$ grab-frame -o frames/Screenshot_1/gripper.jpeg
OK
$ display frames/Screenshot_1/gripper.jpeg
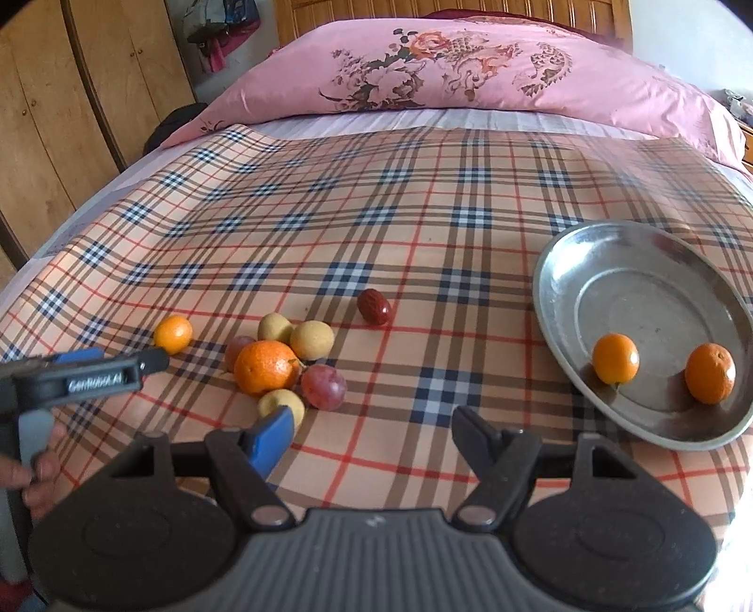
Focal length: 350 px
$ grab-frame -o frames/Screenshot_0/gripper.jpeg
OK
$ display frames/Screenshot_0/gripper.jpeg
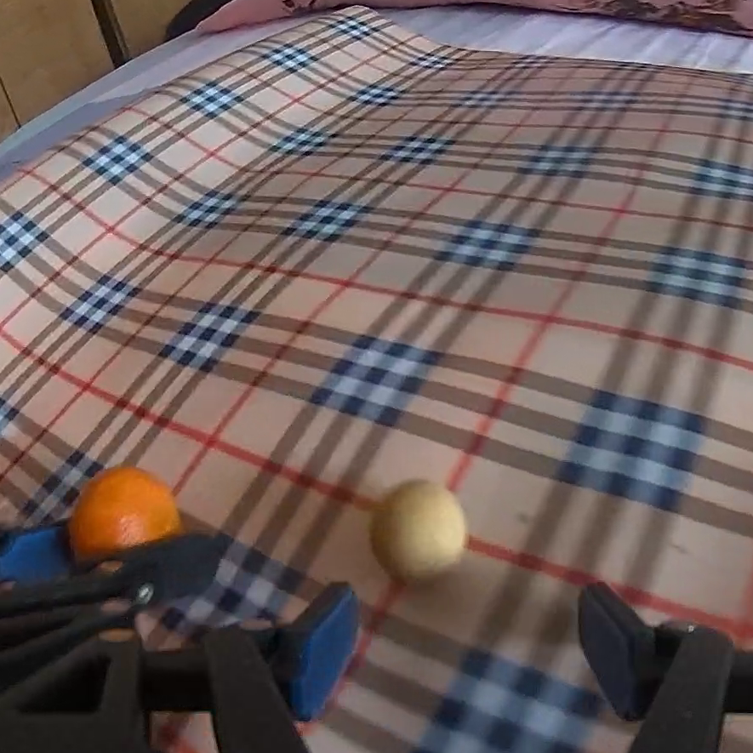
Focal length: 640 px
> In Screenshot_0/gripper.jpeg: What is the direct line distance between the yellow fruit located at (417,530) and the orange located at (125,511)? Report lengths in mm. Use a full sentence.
Measured point to point, the yellow fruit located at (417,530) and the orange located at (125,511) are 90 millimetres apart.
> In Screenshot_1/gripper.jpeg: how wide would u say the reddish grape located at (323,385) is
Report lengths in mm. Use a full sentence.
The real width of the reddish grape located at (323,385) is roughly 28 millimetres.
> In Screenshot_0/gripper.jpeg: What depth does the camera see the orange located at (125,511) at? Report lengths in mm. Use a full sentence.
The orange located at (125,511) sits 172 millimetres from the camera.
